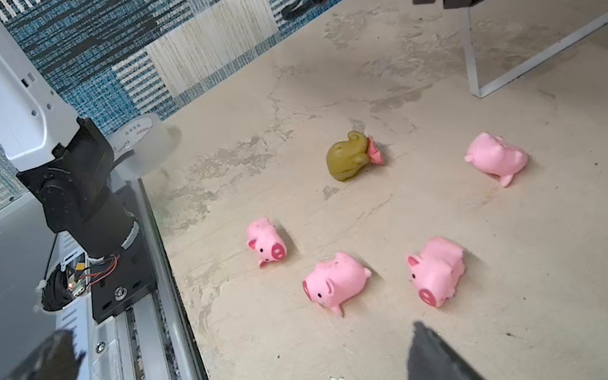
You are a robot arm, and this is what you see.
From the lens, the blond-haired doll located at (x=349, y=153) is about 39.3 cm away.
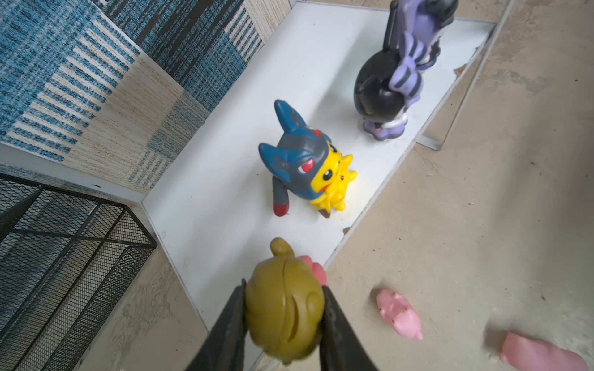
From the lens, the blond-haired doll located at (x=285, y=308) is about 7.6 cm away.
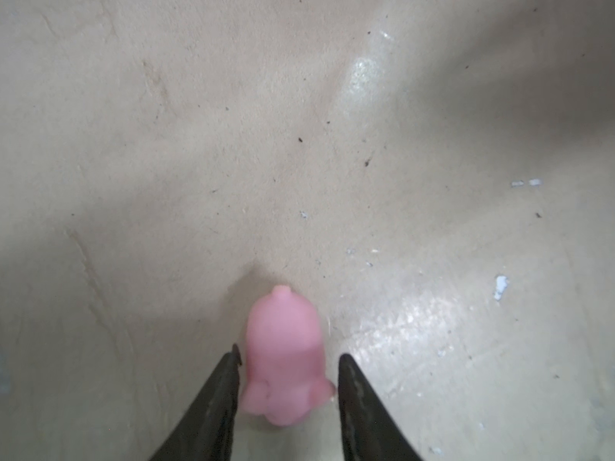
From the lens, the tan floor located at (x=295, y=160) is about 12.2 cm away.
